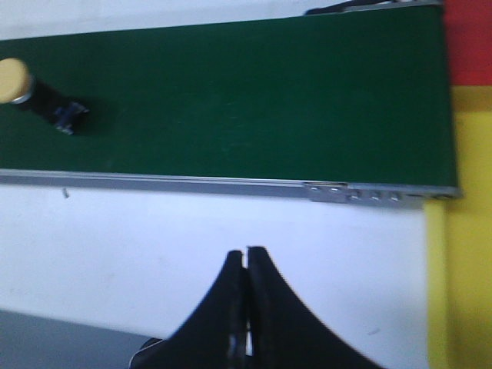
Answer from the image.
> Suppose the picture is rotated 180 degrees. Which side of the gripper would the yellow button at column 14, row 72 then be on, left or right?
right
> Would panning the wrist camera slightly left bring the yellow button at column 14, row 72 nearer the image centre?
yes
